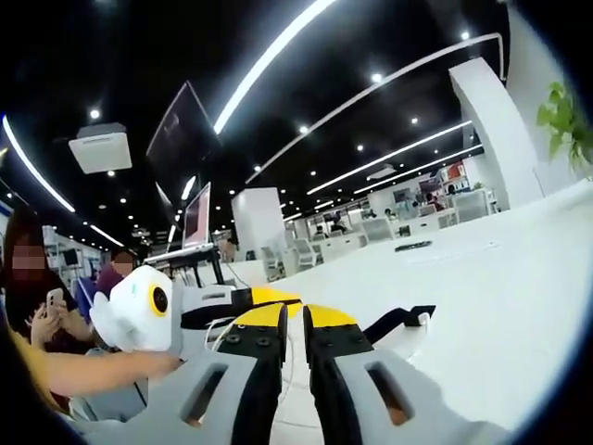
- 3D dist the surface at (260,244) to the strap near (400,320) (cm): 449
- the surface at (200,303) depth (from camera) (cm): 16
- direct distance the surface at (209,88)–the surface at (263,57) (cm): 84
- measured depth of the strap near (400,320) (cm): 17
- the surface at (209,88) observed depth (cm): 179
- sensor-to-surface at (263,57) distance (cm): 136
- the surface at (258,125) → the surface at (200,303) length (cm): 328
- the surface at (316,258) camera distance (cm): 335
